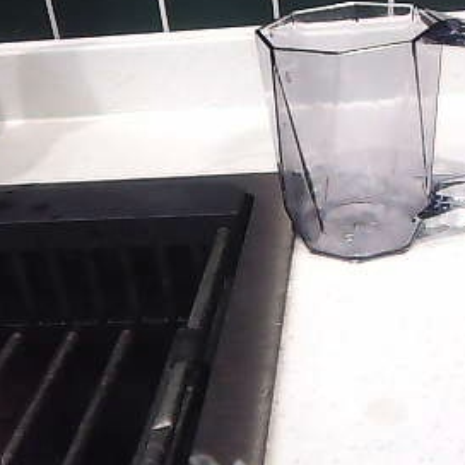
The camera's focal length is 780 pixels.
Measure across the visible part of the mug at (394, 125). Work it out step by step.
True size: about 10.9 cm
Edges: (375, 4), (413, 237)
Size in the image = sqrt((413 - 375)^2 + (237 - 4)^2) = 236 px
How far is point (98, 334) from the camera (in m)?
0.43
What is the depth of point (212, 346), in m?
0.32
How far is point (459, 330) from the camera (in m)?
0.30
